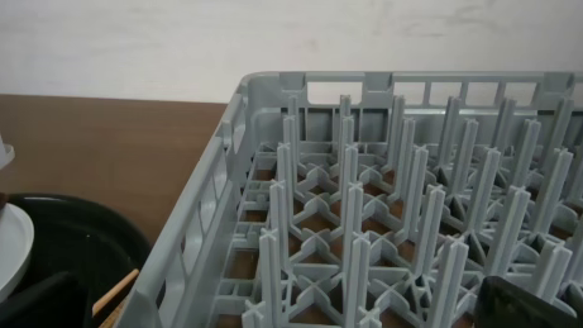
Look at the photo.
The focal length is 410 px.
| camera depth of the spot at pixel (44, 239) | 0.374 m |
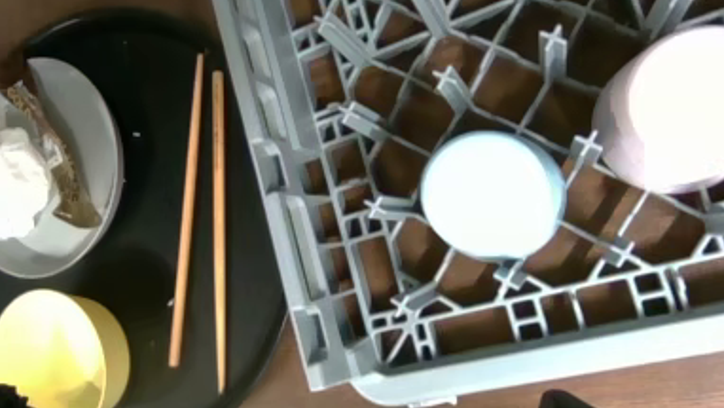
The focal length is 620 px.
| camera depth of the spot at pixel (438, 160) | 0.302 m |
